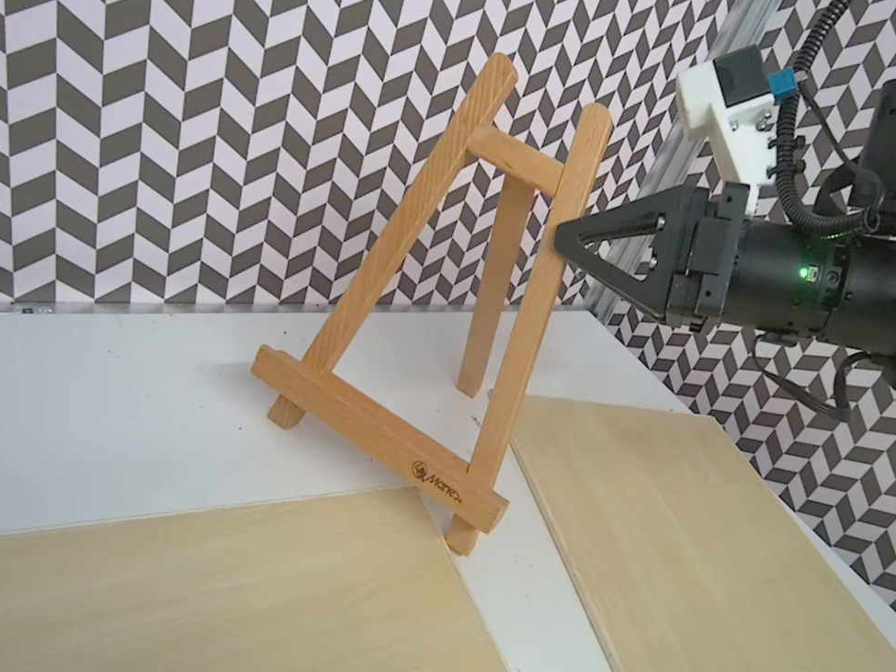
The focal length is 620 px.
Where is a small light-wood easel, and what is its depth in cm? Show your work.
Location: (462, 483)
Edge pixels: (366, 452), (608, 113)
Size in the image = √((608 − 366)² + (452 − 113)²) = 417 px
Real size ≈ 24.9 cm
Distance = focal length × real size ÷ size in the image = 620 × 24.9 ÷ 417 = 37.0 cm
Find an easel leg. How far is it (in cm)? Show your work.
Location: (487, 96)
Edge pixels: (315, 369), (508, 61)
Size in the image = √((508 − 315)² + (369 − 61)²) = 363 px
Real size ≈ 23.5 cm
Distance = focal length × real size ÷ size in the image = 620 × 23.5 ÷ 363 = 40.1 cm
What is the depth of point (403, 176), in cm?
59.2
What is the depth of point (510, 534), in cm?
46.0
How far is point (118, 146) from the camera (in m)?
0.441
